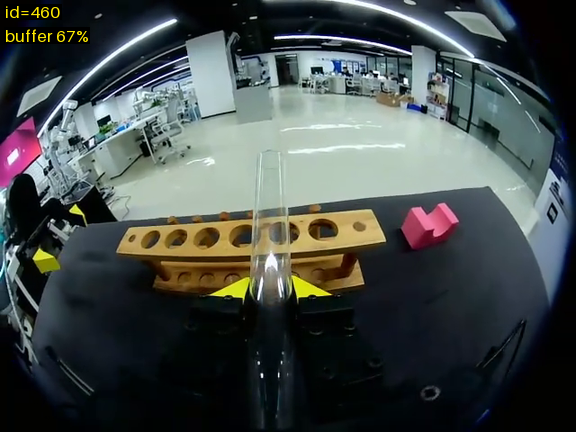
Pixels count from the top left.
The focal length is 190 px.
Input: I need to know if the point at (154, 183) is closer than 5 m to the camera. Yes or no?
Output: Yes.
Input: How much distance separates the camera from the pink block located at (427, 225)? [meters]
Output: 0.18 m.
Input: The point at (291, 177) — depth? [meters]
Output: 1.85 m.
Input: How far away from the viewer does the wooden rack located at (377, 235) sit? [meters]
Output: 0.12 m.
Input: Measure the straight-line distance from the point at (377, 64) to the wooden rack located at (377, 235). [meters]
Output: 7.58 m.
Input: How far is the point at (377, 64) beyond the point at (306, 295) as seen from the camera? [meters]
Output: 4.40 m.
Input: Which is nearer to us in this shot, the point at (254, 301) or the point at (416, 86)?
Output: The point at (254, 301).
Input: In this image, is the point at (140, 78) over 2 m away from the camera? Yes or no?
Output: Yes.
